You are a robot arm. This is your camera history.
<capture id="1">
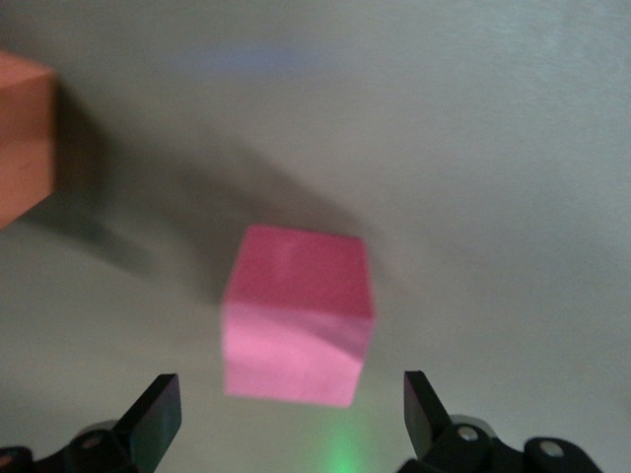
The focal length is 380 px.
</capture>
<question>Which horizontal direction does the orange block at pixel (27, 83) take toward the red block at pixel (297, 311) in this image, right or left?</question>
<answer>right</answer>
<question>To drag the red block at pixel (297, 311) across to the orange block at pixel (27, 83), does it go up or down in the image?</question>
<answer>up</answer>
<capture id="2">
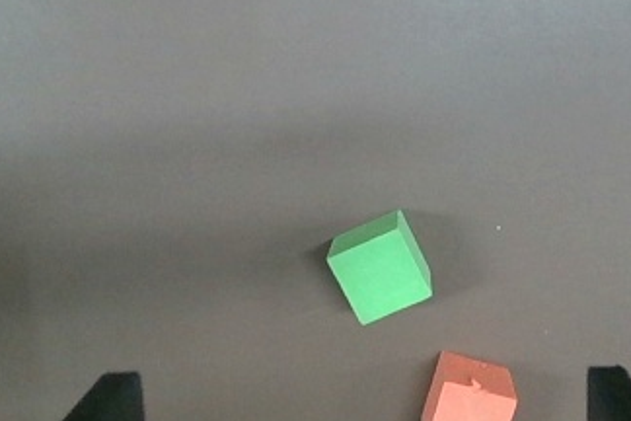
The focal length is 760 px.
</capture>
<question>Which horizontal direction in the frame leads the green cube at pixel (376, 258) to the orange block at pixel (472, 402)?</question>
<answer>right</answer>
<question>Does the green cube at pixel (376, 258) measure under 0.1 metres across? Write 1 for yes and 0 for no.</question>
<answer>1</answer>
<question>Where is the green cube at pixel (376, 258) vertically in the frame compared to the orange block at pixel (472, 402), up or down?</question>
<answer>up</answer>
